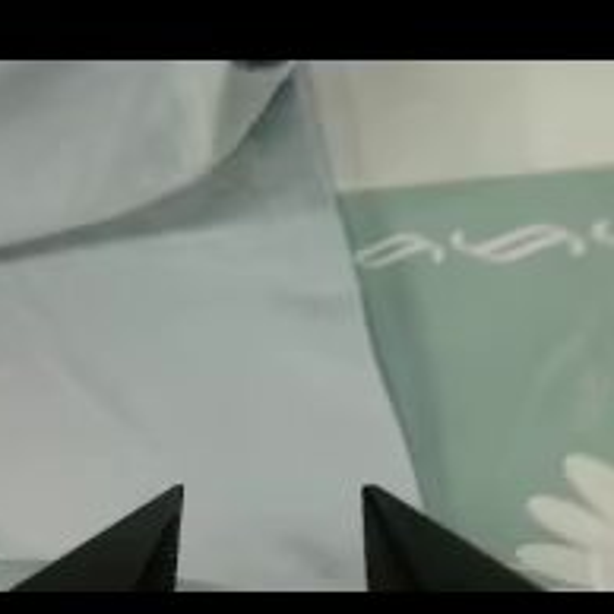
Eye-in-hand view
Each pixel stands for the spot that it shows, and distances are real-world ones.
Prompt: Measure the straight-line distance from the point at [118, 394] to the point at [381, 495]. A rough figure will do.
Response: roughly 13 cm

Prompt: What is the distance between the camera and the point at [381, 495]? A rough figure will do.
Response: About 19 cm.

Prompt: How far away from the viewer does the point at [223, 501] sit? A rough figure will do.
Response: Somewhere near 29 cm.

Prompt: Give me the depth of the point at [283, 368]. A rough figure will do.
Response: The point at [283, 368] sits about 25 cm away.

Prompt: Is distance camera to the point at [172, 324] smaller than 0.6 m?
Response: yes

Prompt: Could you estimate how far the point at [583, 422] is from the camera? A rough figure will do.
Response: About 22 cm from the camera.

